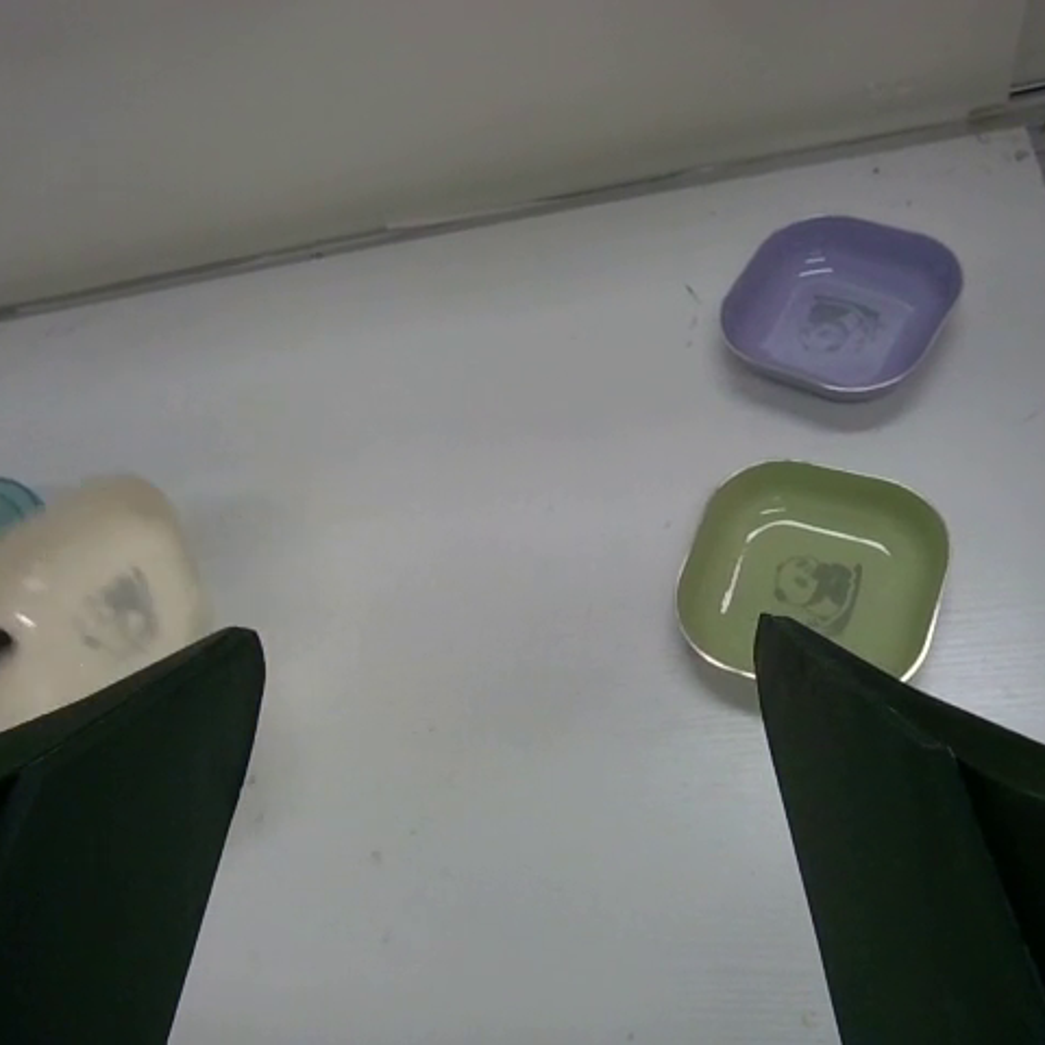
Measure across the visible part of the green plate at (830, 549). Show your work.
Physical size ≈ 14.5 cm
Edge pixels: (691, 552), (936, 603)
Apparent size = sqrt((936 - 691)^2 + (603 - 552)^2) = 250 px
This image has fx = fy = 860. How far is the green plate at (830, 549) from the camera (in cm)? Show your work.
Distance from the camera = focal length * physical size / apparent size = 860 * 14.5 / 250 = 49.9 cm
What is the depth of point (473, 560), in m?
0.604
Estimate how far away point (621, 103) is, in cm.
70.0
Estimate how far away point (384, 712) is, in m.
0.567
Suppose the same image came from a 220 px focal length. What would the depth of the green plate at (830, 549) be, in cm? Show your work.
Distance from the camera = focal length * physical size / apparent size = 220 * 14.5 / 250 = 12.8 cm
